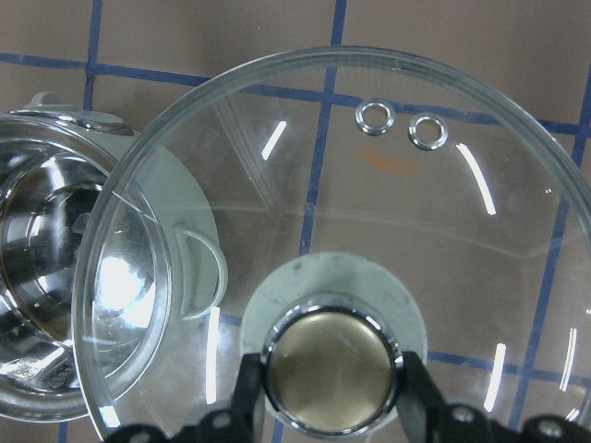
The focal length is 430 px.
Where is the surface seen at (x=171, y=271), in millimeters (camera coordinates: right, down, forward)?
(-85, 35, 278)

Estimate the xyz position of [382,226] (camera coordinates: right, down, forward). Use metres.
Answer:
(0.081, 0.008, 0.422)

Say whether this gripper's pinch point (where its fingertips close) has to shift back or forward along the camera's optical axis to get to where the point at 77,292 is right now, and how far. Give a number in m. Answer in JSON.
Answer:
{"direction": "forward", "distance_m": 0.040}

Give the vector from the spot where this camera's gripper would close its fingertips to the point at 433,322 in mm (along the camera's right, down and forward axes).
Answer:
(122, 44, 268)

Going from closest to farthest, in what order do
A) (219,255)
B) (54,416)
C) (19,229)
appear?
(219,255) < (54,416) < (19,229)

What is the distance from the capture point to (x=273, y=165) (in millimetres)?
396

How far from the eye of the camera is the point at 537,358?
421 mm

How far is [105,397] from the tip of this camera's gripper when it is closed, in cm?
11.5

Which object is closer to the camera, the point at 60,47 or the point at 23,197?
the point at 23,197

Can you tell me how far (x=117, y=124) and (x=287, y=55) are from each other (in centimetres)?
22.6

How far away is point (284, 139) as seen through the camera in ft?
1.204

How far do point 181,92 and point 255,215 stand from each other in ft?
0.483

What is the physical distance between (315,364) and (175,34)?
15.18 inches

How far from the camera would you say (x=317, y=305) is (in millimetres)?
141

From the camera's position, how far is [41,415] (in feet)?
1.124

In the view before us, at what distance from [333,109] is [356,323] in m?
0.308

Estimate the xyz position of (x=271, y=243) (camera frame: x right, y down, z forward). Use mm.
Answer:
(-30, 24, 427)

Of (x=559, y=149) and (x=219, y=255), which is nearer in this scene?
(x=559, y=149)

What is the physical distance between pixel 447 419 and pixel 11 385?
1.262 feet

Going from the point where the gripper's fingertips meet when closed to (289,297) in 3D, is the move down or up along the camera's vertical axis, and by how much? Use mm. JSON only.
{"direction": "up", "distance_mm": 31}

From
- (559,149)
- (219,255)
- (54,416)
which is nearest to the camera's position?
(559,149)

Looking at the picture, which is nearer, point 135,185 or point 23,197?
point 135,185

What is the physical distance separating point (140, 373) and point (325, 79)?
304mm

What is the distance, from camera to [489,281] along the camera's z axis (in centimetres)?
41.7

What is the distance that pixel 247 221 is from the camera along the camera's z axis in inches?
15.93

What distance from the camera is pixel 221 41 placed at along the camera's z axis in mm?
416

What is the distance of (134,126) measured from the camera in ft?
1.430
